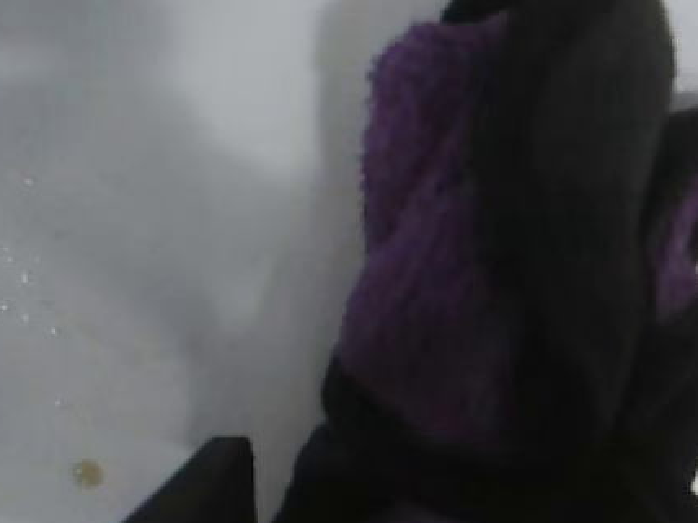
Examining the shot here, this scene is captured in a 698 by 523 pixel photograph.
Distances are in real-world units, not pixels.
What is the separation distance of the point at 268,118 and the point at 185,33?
0.68 inches

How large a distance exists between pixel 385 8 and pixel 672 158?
0.047m

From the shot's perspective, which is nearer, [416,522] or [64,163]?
[416,522]

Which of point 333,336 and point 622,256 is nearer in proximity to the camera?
point 622,256

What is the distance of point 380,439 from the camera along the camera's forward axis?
0.346ft

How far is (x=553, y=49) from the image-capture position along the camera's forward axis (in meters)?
0.088

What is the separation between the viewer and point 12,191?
0.137 meters

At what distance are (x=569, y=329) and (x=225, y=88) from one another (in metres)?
0.067

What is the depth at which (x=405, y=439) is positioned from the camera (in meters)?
0.103

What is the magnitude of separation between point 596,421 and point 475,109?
40 millimetres

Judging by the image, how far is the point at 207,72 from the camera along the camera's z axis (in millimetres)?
130

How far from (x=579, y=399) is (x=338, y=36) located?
2.56 inches

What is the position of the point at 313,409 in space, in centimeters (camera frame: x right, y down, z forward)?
(-0.6, 2.5, 13.9)

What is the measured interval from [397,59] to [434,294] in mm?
28

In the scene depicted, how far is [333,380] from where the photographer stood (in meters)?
0.113

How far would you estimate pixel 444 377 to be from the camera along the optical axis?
99mm

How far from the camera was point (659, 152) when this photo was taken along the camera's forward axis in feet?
0.355

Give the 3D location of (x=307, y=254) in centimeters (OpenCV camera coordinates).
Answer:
(-0.7, -0.1, 13.4)

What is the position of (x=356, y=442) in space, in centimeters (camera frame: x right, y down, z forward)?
(0.1, 2.4, 10.9)

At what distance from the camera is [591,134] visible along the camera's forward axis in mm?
90

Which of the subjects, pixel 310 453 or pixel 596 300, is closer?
pixel 596 300
